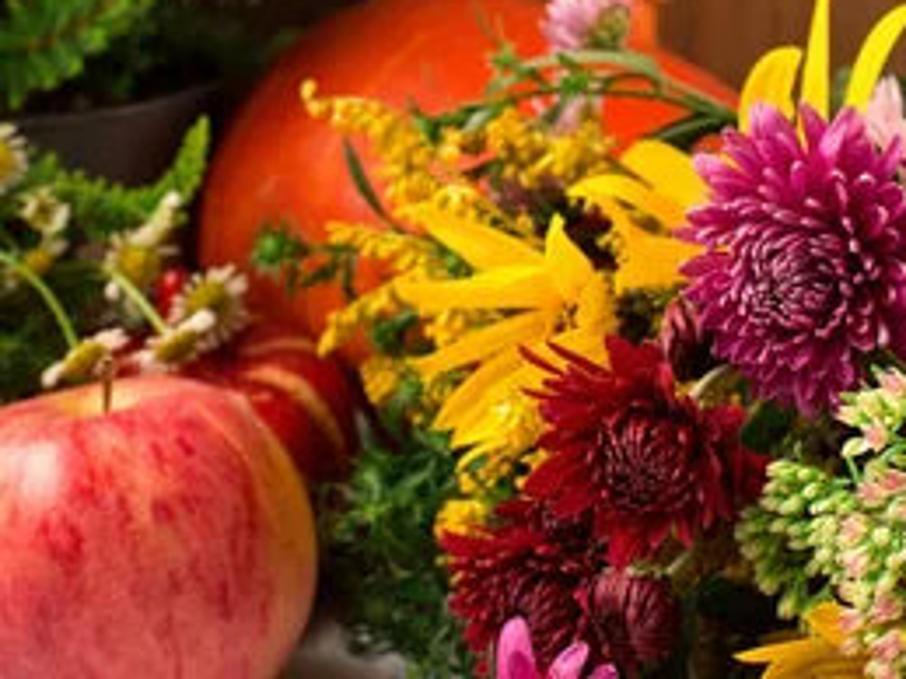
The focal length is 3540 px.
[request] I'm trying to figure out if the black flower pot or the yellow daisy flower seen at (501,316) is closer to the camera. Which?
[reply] the yellow daisy flower
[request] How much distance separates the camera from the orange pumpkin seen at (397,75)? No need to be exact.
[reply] around 105 cm
